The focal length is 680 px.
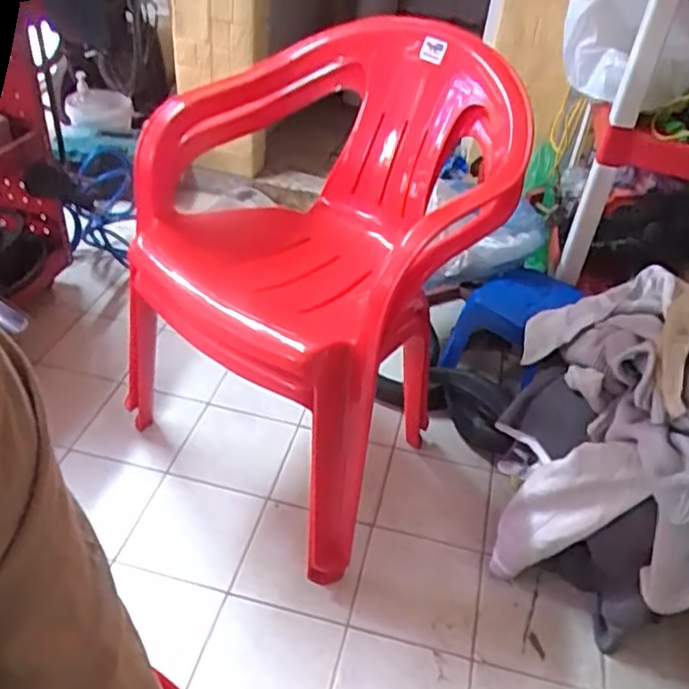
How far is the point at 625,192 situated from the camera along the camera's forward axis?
1376mm

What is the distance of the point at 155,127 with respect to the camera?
1002mm

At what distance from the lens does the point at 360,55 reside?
1.009m

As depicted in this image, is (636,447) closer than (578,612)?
Yes

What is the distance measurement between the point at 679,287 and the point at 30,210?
1.252m

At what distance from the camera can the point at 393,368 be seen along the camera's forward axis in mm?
1371

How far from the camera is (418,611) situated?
108.2 centimetres

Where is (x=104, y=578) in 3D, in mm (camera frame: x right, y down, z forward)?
(-120, 117, 341)

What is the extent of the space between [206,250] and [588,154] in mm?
827

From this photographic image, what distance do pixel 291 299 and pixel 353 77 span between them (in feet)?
1.219

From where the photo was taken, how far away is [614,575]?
1083 millimetres

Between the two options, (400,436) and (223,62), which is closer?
(400,436)

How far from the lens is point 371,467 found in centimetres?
126.8

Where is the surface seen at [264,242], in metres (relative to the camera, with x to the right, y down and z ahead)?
(-0.129, -0.165, 1.104)

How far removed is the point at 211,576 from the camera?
111.6 centimetres

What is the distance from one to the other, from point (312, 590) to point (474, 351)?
0.687 metres

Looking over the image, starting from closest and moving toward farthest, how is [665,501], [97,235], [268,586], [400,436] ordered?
[665,501], [268,586], [400,436], [97,235]

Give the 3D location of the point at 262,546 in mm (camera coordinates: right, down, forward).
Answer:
(-138, 338, 1143)

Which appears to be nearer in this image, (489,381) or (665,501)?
(665,501)

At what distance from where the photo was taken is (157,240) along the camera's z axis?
102.6cm

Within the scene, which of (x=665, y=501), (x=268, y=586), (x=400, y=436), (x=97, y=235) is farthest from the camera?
(x=97, y=235)

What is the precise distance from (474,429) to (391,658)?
48.3cm

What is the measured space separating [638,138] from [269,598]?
0.964 meters
